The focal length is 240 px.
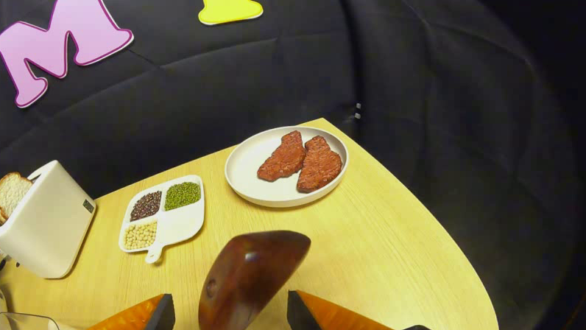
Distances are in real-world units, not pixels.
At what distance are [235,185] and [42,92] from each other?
52.9 cm

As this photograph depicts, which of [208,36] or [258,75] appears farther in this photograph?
[258,75]

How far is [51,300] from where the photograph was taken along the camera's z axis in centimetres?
16.8

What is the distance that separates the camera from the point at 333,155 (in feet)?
1.172

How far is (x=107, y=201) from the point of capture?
38.6 centimetres

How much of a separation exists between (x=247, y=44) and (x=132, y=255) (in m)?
0.556

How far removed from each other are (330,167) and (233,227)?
0.535ft

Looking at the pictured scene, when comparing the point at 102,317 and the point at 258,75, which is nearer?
the point at 102,317

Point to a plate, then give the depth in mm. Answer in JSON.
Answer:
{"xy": [243, 181], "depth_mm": 349}

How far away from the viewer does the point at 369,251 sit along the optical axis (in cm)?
23.5

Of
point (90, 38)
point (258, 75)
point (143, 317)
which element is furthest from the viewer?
point (258, 75)

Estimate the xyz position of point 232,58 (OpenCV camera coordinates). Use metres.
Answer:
(-0.122, -0.290, 0.496)

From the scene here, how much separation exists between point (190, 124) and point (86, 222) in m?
0.352

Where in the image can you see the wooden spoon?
[246,277]

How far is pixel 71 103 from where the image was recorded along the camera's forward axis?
13.39 inches

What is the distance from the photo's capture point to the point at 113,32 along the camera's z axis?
321 millimetres

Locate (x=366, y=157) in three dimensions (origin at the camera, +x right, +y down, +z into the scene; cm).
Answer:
(12.3, -1.7, 37.5)

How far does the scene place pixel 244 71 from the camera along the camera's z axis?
20.74 inches

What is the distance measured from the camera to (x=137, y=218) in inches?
12.43
